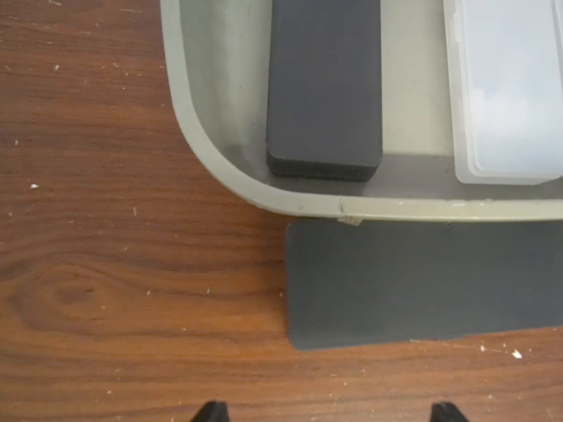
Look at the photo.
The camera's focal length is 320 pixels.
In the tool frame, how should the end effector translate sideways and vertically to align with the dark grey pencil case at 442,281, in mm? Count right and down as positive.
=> (68, 33)
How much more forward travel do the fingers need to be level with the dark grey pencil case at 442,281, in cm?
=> 9.4
